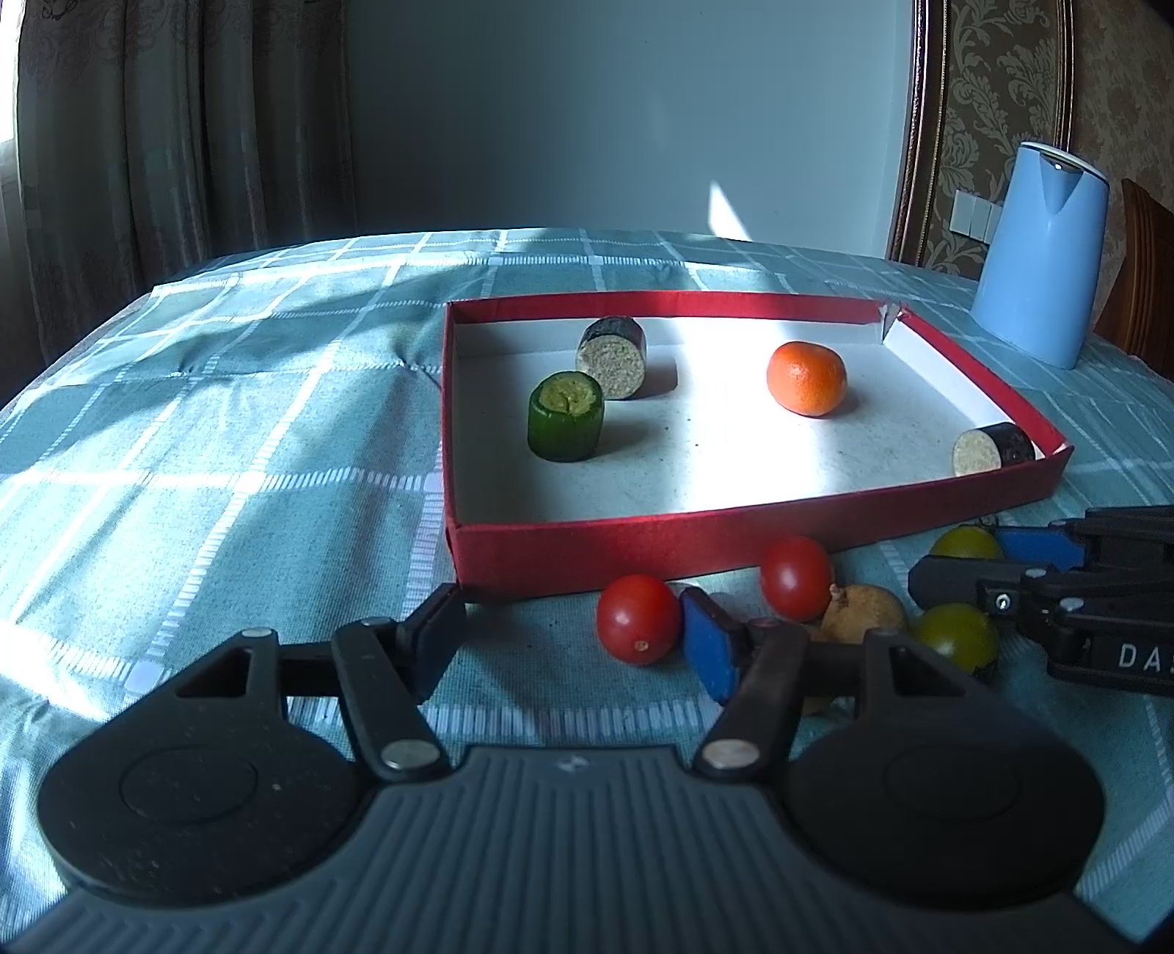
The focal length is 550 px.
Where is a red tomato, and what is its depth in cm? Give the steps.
Position in the image: (637, 614)
Endpoints: (639, 574), (639, 665)
Apparent size = 665 - 574 = 91 px
Real size ~ 2.6 cm
Distance = focal length * real size / apparent size = 550 * 2.6 / 91 = 15.7 cm
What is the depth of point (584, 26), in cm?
85.1
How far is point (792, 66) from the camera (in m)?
0.807
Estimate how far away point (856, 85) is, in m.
0.785
